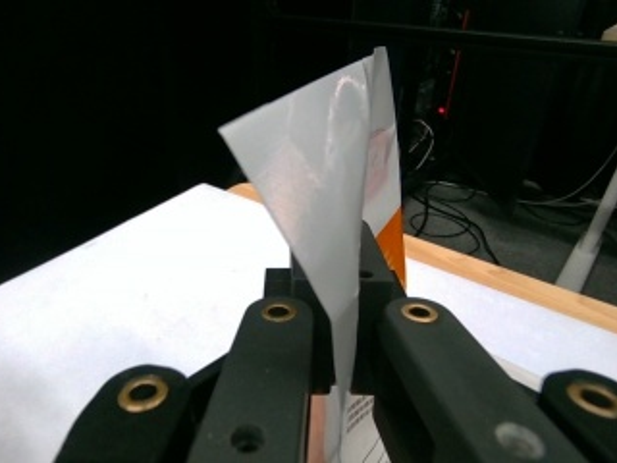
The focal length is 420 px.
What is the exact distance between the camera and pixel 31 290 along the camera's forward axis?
361mm

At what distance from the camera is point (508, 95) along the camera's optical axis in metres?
1.483

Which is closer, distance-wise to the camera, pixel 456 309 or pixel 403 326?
pixel 403 326

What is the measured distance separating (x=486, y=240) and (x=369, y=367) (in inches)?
64.04

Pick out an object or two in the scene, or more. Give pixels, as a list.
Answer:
- packet (334, 193)

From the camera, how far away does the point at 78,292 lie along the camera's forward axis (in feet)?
1.177

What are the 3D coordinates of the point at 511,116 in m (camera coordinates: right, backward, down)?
(0.694, -1.461, -0.393)

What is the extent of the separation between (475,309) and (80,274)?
348 millimetres

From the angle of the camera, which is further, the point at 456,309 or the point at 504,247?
the point at 504,247

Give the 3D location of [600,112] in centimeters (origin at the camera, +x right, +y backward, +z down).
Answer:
(102.6, -151.4, -41.8)

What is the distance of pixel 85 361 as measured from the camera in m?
0.296

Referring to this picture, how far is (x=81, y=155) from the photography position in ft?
2.961

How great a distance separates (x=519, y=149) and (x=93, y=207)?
1314 millimetres

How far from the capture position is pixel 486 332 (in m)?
0.319

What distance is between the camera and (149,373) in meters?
0.060

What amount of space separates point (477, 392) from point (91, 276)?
389 millimetres

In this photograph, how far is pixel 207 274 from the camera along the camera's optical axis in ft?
1.235

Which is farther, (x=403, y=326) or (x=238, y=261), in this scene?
(x=238, y=261)
